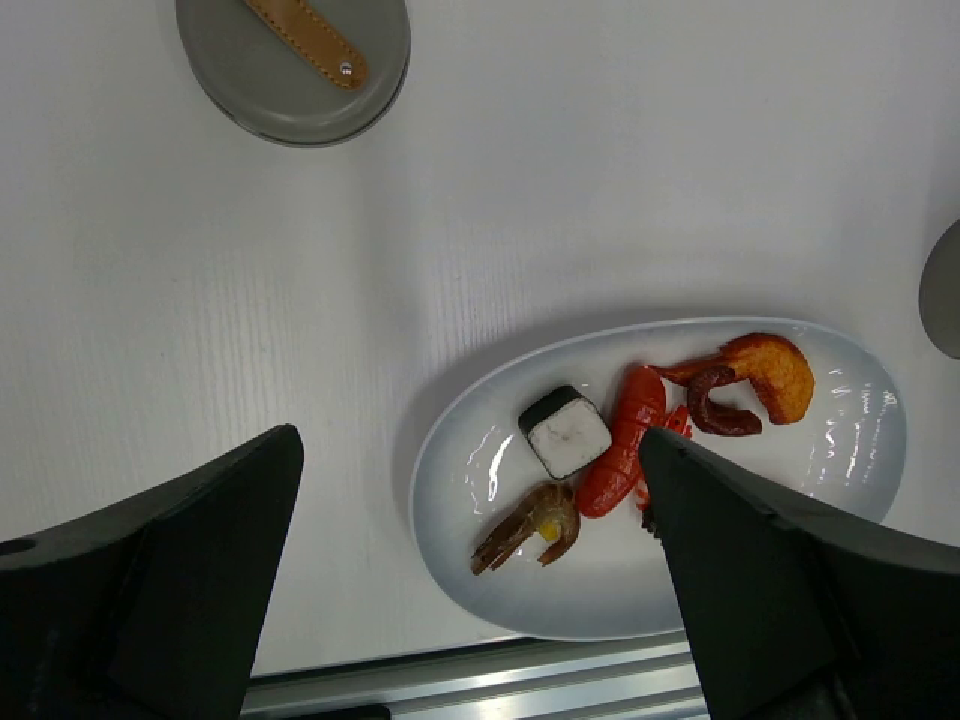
the round grey lid at (x=261, y=83) lateral side relative to the gripper = Left.
the shrimp at (x=548, y=513) lateral side relative to the gripper = Right.
the shrimp at (x=548, y=513) offset from fingertips along pointing direction = 7.6cm.
